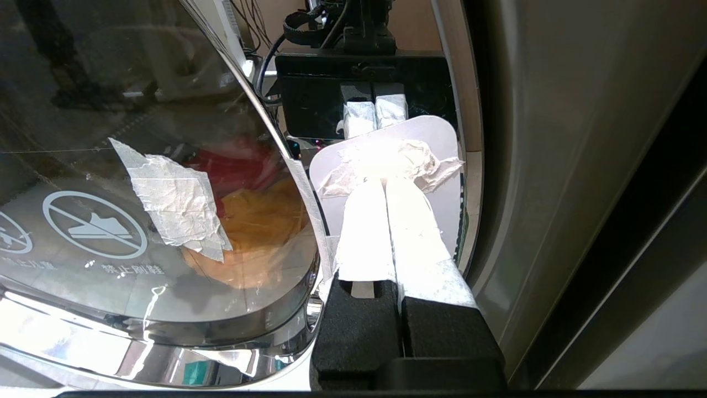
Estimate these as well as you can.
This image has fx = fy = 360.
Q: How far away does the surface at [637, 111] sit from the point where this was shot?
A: 13.8 centimetres
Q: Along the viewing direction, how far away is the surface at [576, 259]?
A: 22.1 centimetres
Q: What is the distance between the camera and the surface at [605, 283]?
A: 21.8 centimetres
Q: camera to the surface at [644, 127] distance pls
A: 14.7 centimetres
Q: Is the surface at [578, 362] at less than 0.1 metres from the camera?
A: no
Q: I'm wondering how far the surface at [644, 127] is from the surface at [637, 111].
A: 1.4 centimetres
